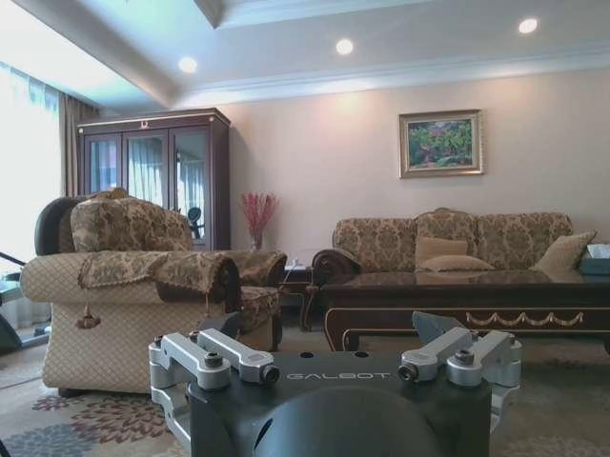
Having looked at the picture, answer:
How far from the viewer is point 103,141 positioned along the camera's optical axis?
3.936 m

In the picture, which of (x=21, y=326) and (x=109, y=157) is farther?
(x=109, y=157)

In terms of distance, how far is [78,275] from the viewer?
1.574 meters

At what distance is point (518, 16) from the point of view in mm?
3046

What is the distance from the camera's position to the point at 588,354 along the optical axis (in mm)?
2221

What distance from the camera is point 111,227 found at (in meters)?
1.807

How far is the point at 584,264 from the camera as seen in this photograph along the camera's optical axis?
187.6 cm

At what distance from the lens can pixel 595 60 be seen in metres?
3.512

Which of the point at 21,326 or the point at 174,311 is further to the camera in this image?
the point at 21,326

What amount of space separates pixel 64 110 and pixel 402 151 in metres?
3.547

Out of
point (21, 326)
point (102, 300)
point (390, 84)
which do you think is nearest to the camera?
point (102, 300)

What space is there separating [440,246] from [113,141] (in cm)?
342.0

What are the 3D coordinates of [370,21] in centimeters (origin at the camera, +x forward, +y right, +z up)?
(306.9, 52.8, 175.2)

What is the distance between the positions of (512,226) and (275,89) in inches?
106.85

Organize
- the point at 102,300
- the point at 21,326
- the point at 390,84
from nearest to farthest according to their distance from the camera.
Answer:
the point at 102,300
the point at 21,326
the point at 390,84

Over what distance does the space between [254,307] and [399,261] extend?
6.174 feet

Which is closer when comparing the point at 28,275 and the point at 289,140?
the point at 28,275

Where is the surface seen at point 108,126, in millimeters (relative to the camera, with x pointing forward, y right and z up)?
(3874, -2056, 1121)

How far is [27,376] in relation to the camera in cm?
205.7

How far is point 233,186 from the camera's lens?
4.076 m

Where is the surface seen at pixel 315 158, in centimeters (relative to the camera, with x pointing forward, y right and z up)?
(393.8, 9.3, 79.0)

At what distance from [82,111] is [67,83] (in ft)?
1.775

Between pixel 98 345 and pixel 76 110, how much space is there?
3399mm
